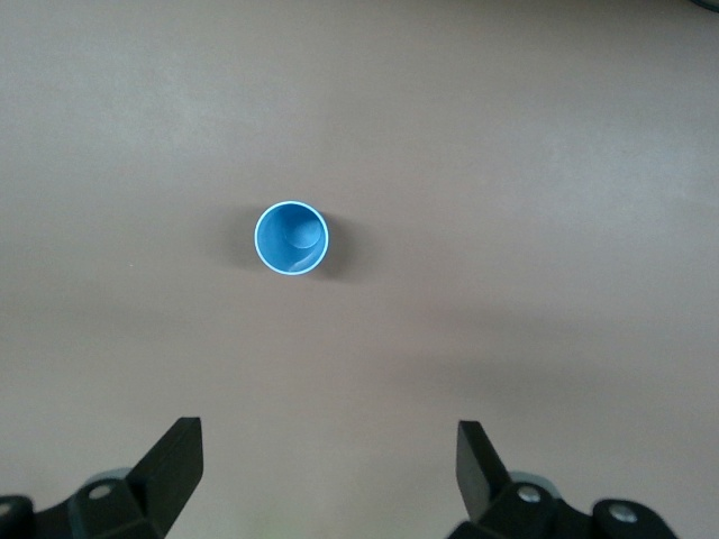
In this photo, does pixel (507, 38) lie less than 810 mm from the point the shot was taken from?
Yes.
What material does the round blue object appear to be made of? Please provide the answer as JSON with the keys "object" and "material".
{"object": "blue cup", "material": "plastic"}
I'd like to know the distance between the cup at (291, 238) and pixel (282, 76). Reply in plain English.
The cup at (291, 238) and pixel (282, 76) sit about 199 mm from each other.
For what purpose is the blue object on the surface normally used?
Holding drinks
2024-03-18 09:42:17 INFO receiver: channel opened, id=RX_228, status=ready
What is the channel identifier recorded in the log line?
The channel identifier recorded in the log line is RX_228.
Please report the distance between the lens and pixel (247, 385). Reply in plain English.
Pixel (247, 385) sits 606 mm from the camera.
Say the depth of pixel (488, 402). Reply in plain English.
Relative to the camera, pixel (488, 402) sits at a depth of 618 mm.
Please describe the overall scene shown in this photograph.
The photograph shows a plain, greyish surface viewed from above, with a single open blue cup standing on it. Two black gripper fingers extend into view from the bottom corners, and a small part of a dark object is visible at the top right corner.
